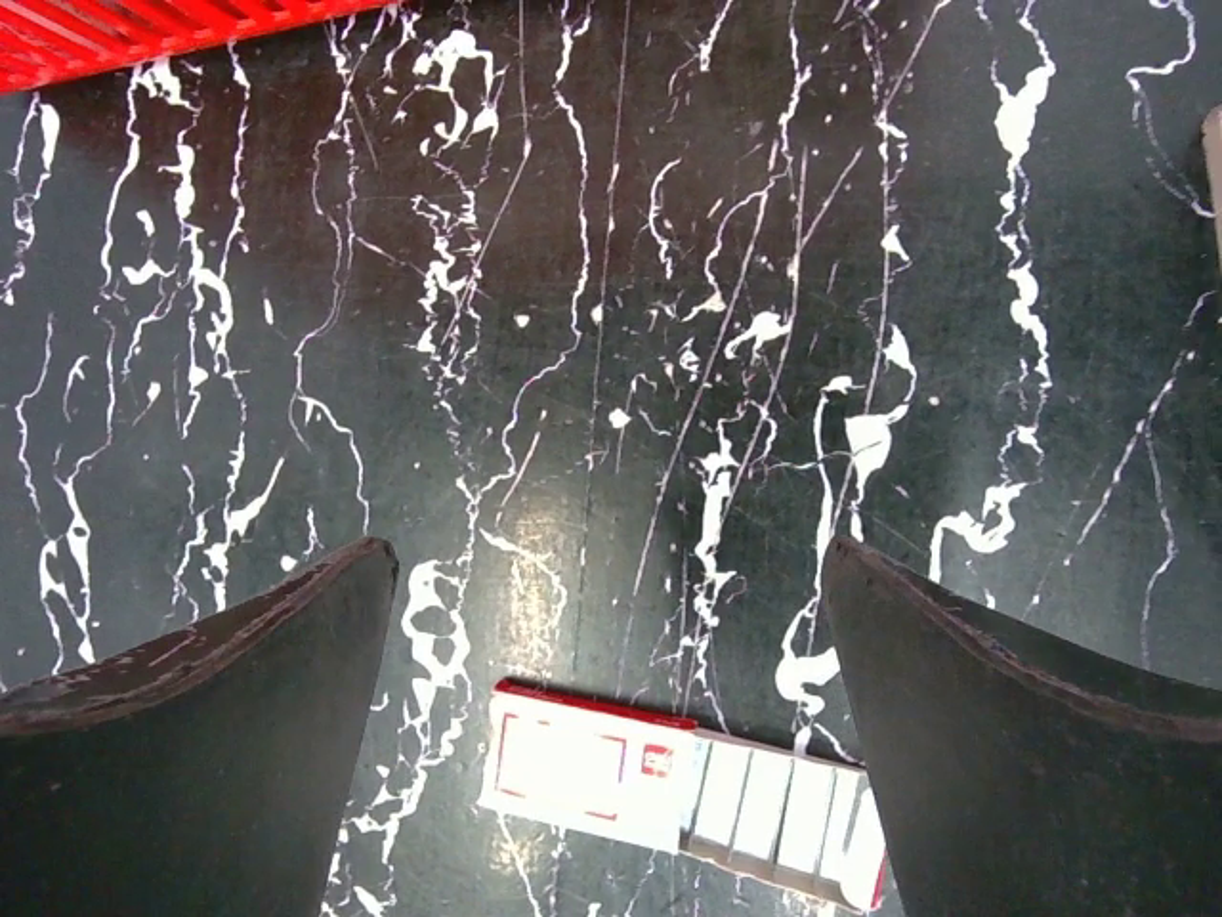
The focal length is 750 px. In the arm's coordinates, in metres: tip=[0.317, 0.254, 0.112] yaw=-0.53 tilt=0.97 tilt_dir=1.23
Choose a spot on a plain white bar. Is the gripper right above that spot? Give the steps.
Plain white bar: at (770, 772)
Spot straight below the gripper: (693, 548)
Offset right in the picture ~ 0.023 m
Offset up in the picture ~ -0.070 m
Picture right, in the arm's axes = (cos(yaw), sin(yaw)) = (cos(-0.53), sin(-0.53)) = (0.863, -0.506)
Picture up, in the arm's axes = (-sin(yaw), cos(yaw)) = (0.506, 0.863)
Move = offset right * picture right + offset up * picture up = 0.023 * (0.863, -0.506) + (-0.070) * (0.506, 0.863) = (-0.016, -0.072) m
Goal = tip + move = (0.317, 0.254) + (-0.016, -0.072) = (0.301, 0.182) m
Distance to move = sqrt((-0.016)**2 + (-0.072)**2) = 0.074 m
Lined up (within 0.02 m)? 0.074 >= 0.02, so no
